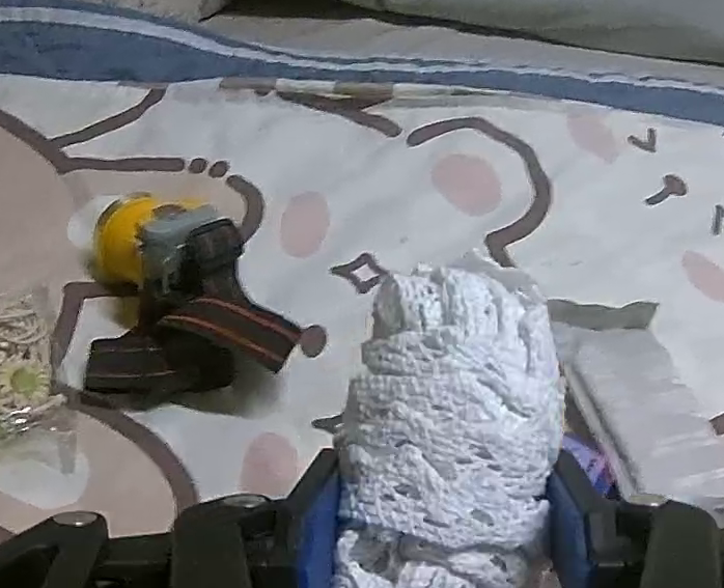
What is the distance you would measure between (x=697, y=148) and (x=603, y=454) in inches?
11.34

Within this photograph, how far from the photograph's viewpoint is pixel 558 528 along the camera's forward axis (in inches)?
4.77

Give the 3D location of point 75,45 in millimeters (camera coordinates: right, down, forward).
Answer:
(-222, -187, 542)

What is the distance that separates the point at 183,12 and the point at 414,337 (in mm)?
553

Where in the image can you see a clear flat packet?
[657,412]

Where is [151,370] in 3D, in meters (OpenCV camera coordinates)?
(-0.101, 0.037, 0.363)

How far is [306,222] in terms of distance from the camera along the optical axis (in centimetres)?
46.9

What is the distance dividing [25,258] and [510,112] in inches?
13.11

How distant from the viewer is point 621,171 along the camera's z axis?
0.51 meters

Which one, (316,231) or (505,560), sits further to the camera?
(316,231)

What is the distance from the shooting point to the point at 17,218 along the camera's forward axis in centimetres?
44.5

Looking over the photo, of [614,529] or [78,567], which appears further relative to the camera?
[614,529]

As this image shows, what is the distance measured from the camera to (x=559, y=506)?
4.84 inches

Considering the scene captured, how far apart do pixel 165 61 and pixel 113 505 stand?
34.9 cm

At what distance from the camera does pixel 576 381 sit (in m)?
0.38

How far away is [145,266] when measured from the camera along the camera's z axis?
0.38 meters

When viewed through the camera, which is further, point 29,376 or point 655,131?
point 655,131

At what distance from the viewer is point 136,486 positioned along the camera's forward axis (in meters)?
0.34

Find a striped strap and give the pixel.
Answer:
(179, 300)
